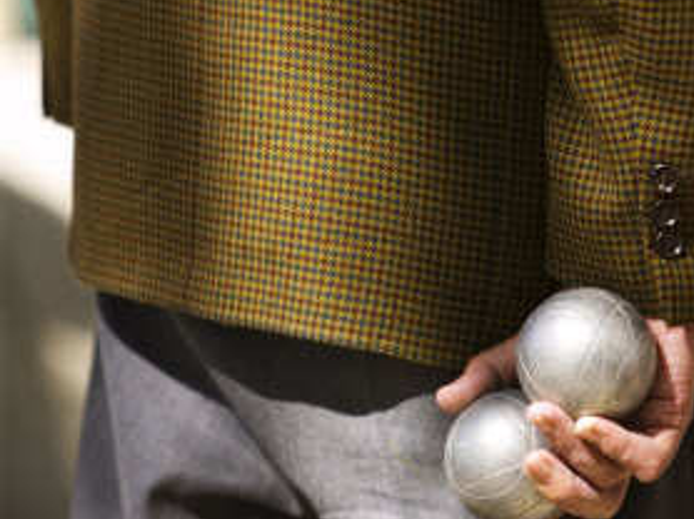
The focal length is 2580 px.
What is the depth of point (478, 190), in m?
1.443
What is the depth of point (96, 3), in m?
1.558
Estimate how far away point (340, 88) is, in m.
1.438
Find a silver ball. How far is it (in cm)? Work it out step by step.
Pixel: (587, 353)
Endpoints: (520, 335), (655, 373)
Size in pixels = √((655 − 520)² + (373 − 335)²) = 140 px
Actual size ≈ 7.4 cm
Depth = focal length × actual size / size in pixels = 2580 × 7.4 / 140 = 136.4 cm
